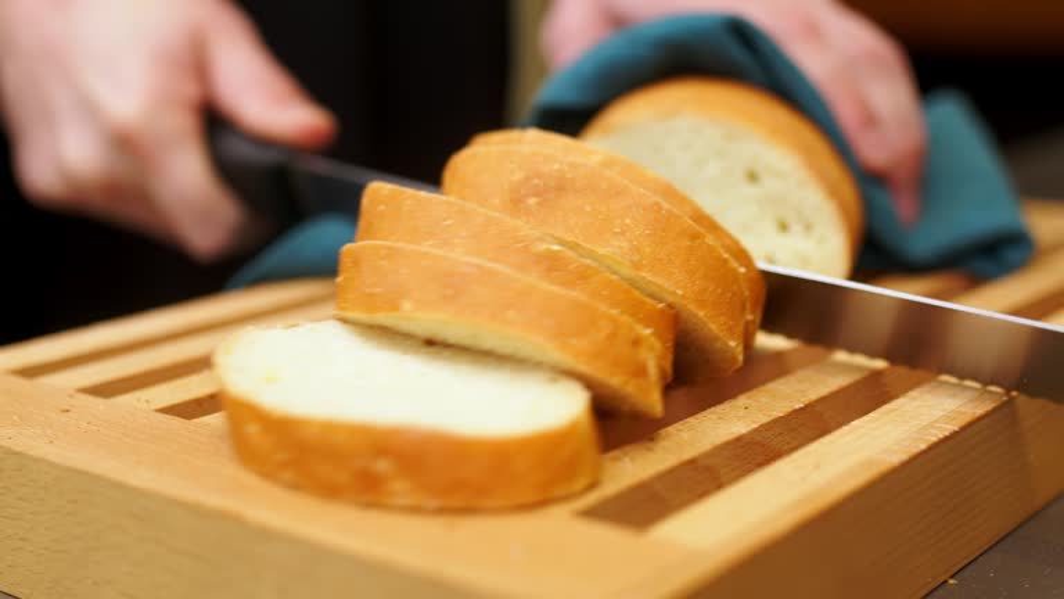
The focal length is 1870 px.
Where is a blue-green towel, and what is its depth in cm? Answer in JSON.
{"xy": [748, 54], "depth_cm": 70.9}
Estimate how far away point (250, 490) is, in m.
0.462
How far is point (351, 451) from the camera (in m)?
0.452
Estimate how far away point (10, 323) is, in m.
0.934
